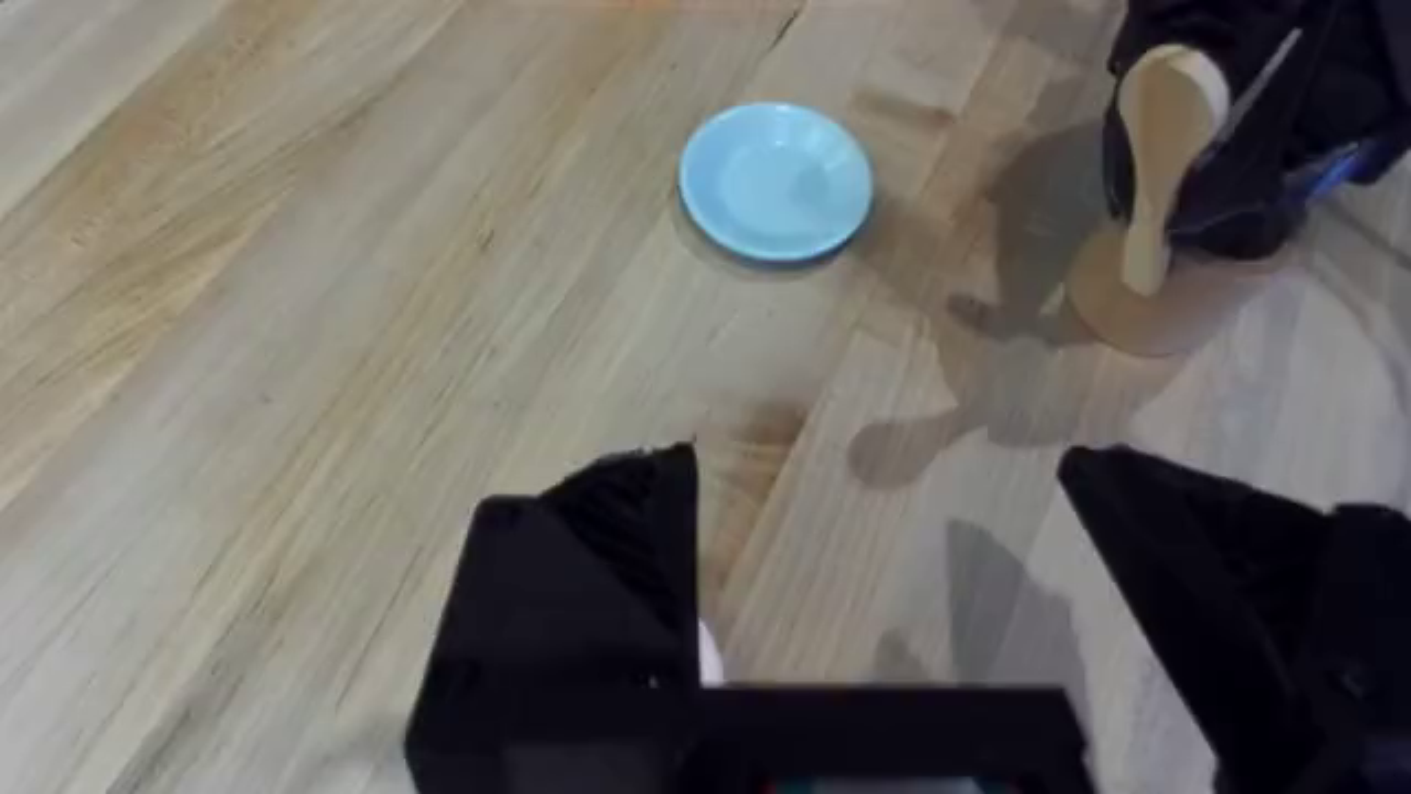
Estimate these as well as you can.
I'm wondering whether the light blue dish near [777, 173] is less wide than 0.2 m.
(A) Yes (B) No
(A) Yes
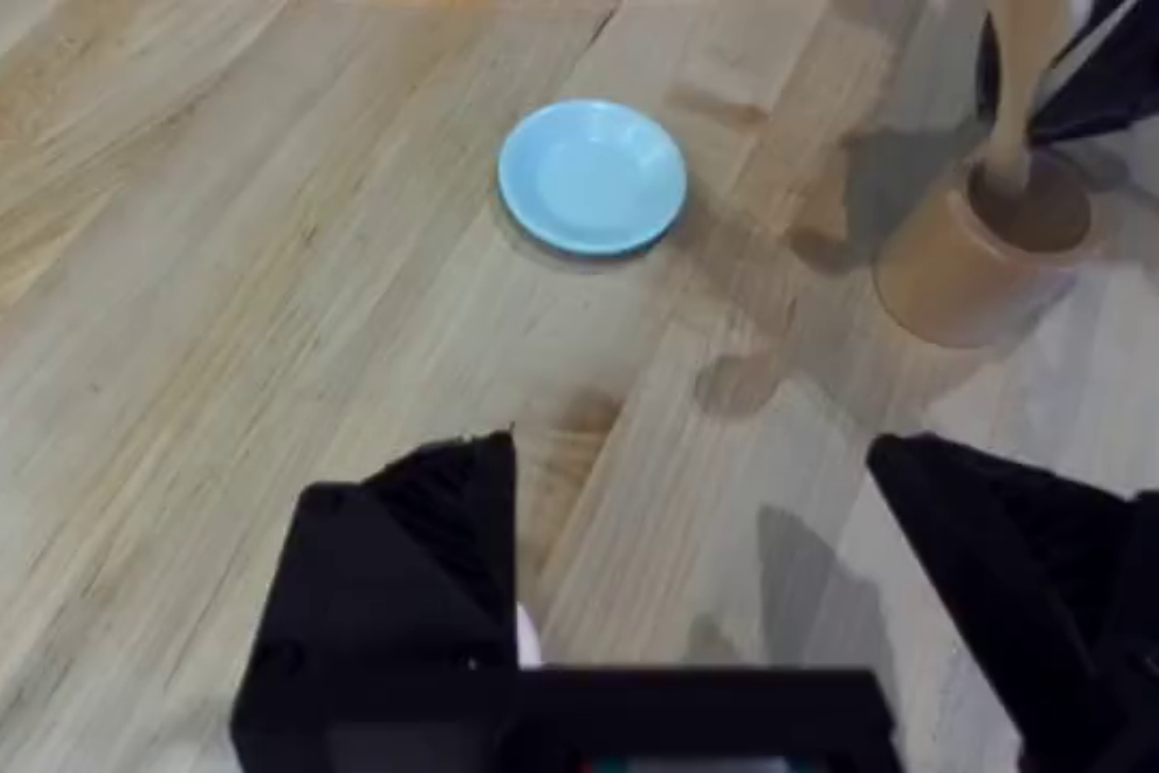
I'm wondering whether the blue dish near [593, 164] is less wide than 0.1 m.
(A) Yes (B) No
(A) Yes
